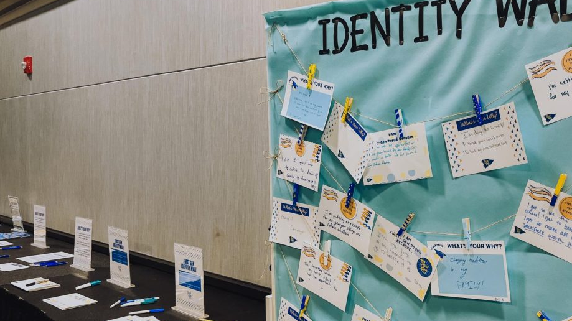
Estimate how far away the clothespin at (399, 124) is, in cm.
118.7
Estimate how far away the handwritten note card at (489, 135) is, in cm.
107.2
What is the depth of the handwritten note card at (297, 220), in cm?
140.6
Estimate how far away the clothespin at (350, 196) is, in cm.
127.3
